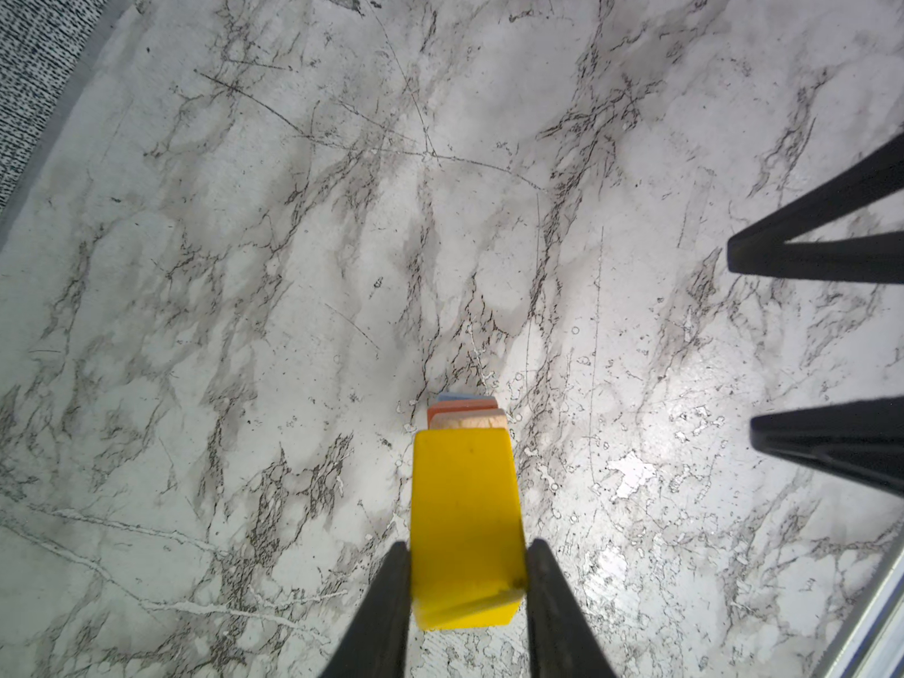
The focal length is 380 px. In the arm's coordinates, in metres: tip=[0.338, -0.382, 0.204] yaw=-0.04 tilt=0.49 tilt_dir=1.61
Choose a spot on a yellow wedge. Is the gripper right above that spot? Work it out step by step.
Yellow wedge: pixel (464, 504)
Going straight down, the gripper lands at: (458, 567)
Gap right in the picture ≈ 0.001 m
Gap up in the picture ≈ 0.011 m
Picture right, in the arm's axes = (cos(yaw), sin(yaw)) = (cos(-0.04), sin(-0.04)) = (0.999, -0.040)
Picture up, in the arm's axes = (-sin(yaw), cos(yaw)) = (0.040, 0.999)
Move = gap right * picture right + gap up * picture up = 0.001 * (0.999, -0.040) + 0.011 * (0.040, 0.999) = (0.001, 0.011) m
New position = tip + move = (0.338, -0.382) + (0.001, 0.011) = (0.339, -0.371) m
Length of the move = sqrt(0.001^2 + 0.011^2) = 0.011 m
Lined up (within 0.02 m)? 0.011 < 0.02, so yes
